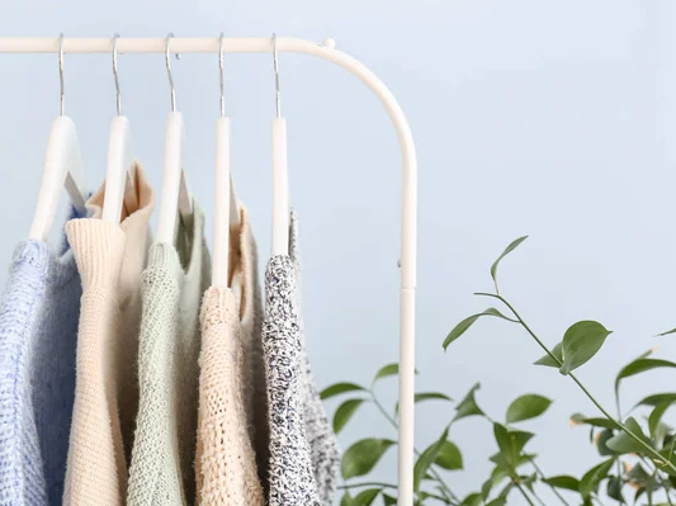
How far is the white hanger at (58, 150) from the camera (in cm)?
69.4
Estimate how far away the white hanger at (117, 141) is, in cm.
70.0
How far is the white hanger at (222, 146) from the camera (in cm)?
67.4
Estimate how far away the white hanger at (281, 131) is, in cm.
66.0
